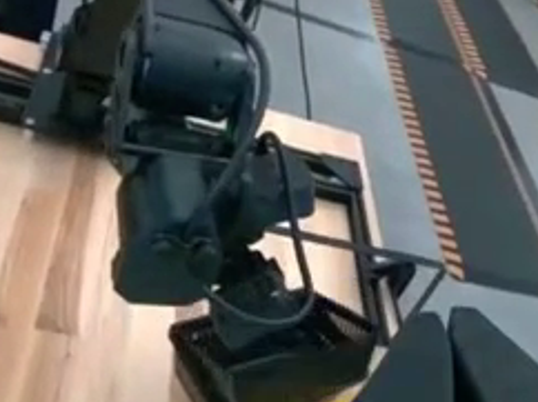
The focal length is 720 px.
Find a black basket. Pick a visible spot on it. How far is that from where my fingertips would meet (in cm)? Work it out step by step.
Where the fingertips would meet: at (432, 345), depth ≈ 10.9 cm
Black basket: at (256, 385), depth ≈ 63.7 cm
Forward = object depth - fingertip depth = 63.7 - 10.9 = 52.8 cm
Right of the fingertips ≈ -10.4 cm
Down from the fingertips ≈ 12.5 cm
Total distance = √(forward² + right² + down²) = √(52.8² + (-10.4)² + 12.5²) = 55.2 cm
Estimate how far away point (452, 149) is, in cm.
310.2
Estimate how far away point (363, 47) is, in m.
3.469
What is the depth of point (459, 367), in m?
0.088
